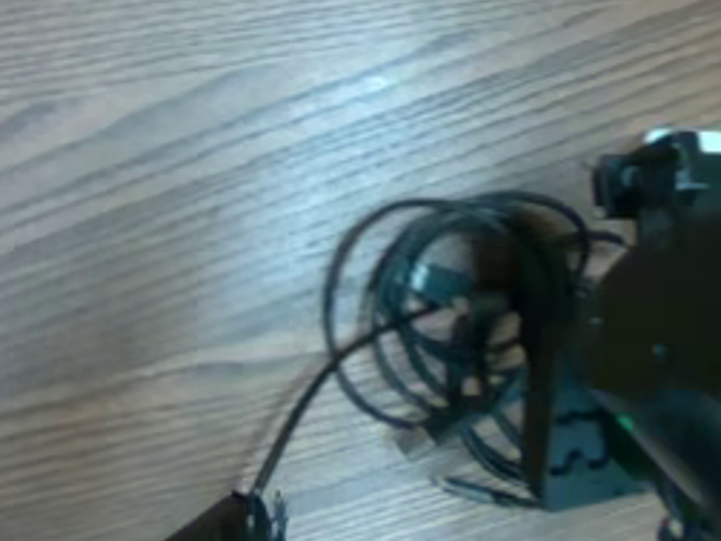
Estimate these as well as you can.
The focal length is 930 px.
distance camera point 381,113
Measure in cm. roughly 44.4cm
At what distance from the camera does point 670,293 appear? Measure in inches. roughly 8.4in
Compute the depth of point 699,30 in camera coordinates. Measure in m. roughly 0.464m
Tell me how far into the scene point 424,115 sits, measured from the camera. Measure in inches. roughly 17.6in
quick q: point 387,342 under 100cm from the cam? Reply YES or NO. YES
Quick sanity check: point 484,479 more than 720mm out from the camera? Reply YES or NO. NO
